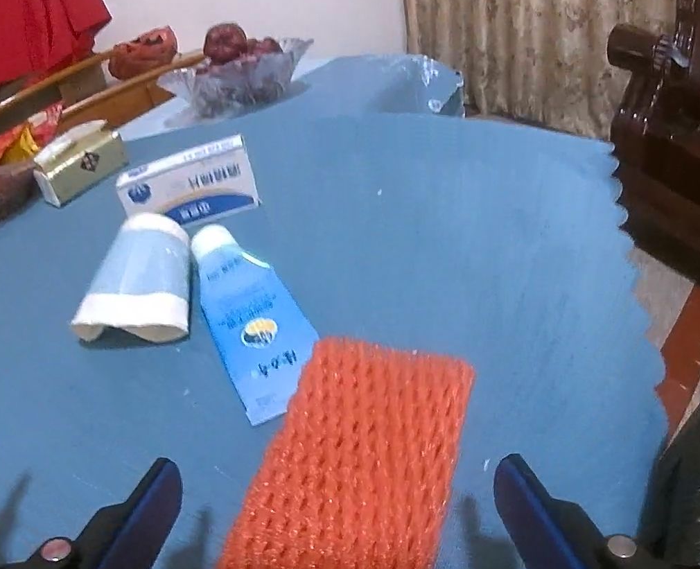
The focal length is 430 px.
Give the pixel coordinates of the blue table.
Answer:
(477,230)

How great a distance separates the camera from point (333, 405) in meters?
0.157

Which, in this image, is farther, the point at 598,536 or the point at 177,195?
the point at 177,195

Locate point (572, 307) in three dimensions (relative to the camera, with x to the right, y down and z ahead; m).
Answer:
(0.116, 0.009, 0.201)

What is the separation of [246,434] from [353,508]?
6.0 cm

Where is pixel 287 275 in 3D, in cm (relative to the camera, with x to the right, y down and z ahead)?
(-3.7, -0.6, 24.8)

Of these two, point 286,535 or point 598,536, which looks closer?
point 598,536

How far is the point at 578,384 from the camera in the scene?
163mm

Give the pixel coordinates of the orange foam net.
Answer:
(338,515)

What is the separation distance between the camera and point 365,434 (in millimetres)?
145

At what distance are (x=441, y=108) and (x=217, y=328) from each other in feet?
2.638

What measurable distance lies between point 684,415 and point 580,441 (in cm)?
76.0

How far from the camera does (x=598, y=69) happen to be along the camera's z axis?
153.8 cm

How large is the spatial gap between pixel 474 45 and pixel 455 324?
2.270 metres

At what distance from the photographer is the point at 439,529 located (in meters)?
0.118

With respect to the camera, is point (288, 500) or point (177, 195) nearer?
point (288, 500)

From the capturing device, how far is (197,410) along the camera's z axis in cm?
17.7

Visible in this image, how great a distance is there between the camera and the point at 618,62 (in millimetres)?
861

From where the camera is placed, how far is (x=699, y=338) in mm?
752
